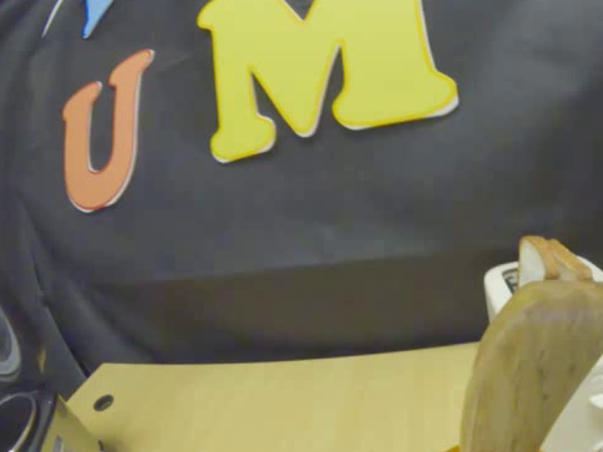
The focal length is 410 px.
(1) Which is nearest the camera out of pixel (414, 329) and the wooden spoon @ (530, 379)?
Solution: The wooden spoon @ (530, 379) is closer.
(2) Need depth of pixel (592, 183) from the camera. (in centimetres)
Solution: It's 36.1 cm away.
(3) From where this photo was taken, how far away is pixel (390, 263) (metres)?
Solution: Approximately 0.500 m.
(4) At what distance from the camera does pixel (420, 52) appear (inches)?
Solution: 16.3 in.
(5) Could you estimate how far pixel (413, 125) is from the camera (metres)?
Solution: Depth: 0.438 m.
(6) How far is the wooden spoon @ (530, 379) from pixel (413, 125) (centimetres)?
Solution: I'd say 41.1 cm.
